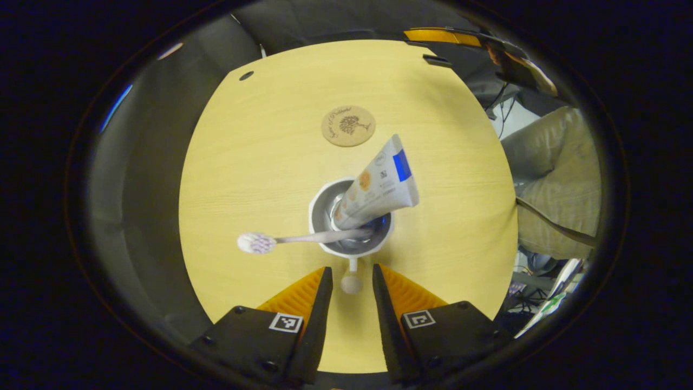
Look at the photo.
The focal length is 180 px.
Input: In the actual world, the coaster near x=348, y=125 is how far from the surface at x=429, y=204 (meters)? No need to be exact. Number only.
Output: 0.19
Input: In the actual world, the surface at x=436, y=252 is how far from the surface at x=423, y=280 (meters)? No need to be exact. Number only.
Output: 0.05
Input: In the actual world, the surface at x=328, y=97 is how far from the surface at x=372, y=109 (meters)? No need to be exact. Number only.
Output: 0.09
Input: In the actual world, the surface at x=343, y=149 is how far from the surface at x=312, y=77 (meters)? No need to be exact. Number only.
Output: 0.23
